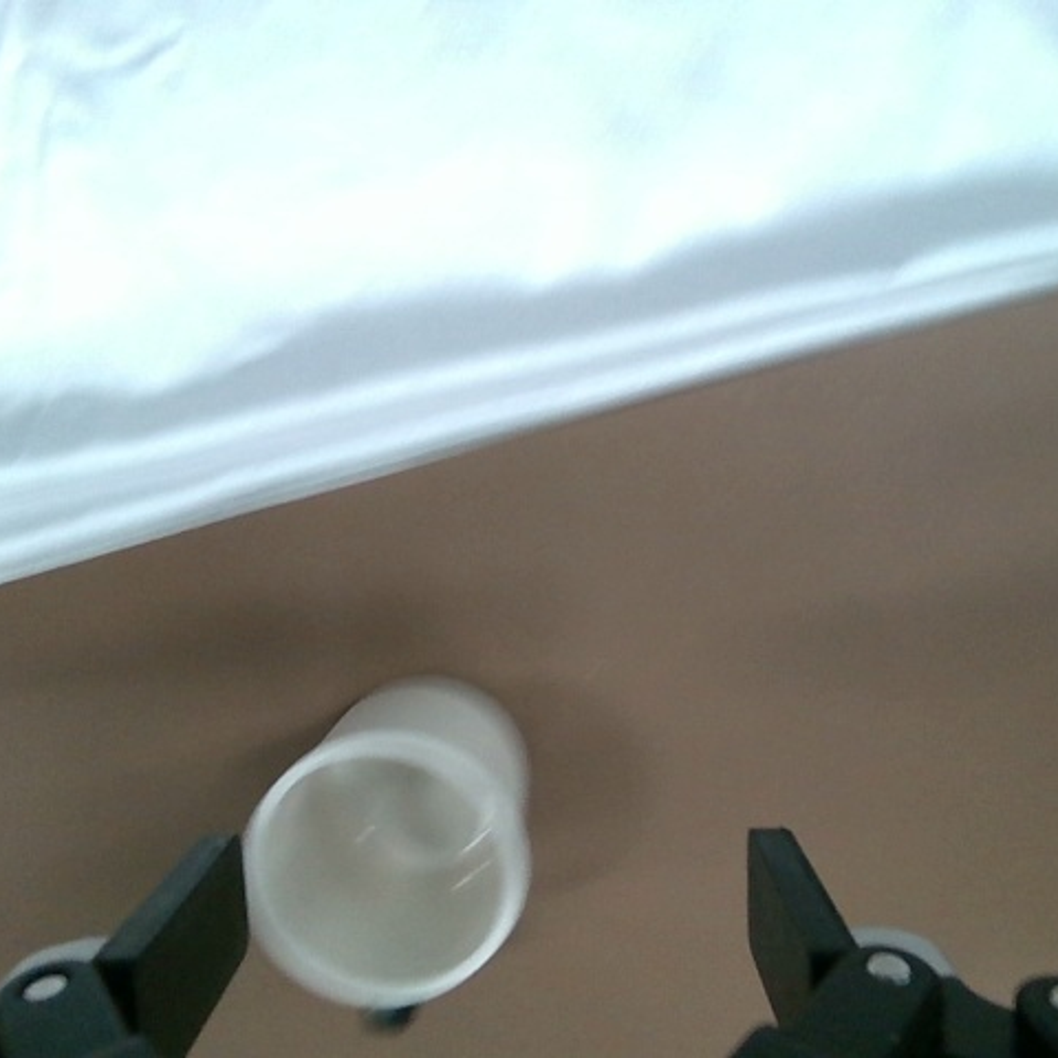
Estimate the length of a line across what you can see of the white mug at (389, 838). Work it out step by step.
Actual span ≈ 9.1 cm
Edges: (304, 753), (498, 948)
Apparent span = √((498 - 304)² + (948 - 753)²) = 275 px
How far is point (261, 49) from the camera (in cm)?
33.5
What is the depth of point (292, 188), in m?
0.339
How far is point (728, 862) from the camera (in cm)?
37.0
